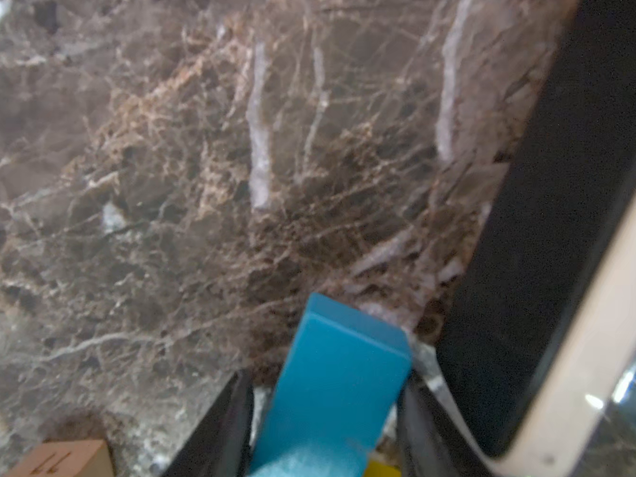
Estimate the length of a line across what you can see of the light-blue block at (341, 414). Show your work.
Physical size: about 2.9 cm
Endpoints: (275, 389), (381, 429)
Size in the image = sqrt((381 - 275)^2 + (429 - 389)^2) = 113 px
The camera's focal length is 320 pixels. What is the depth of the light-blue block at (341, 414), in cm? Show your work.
Distance = focal length * physical size / size in the image = 320 * 2.9 / 113 = 8.2 cm
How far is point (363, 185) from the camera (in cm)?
9.1
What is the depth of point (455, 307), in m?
0.089
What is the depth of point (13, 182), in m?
0.098
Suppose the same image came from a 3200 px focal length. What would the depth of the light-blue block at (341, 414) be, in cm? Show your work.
Distance = focal length * physical size / size in the image = 3200 * 2.9 / 113 = 82.1 cm
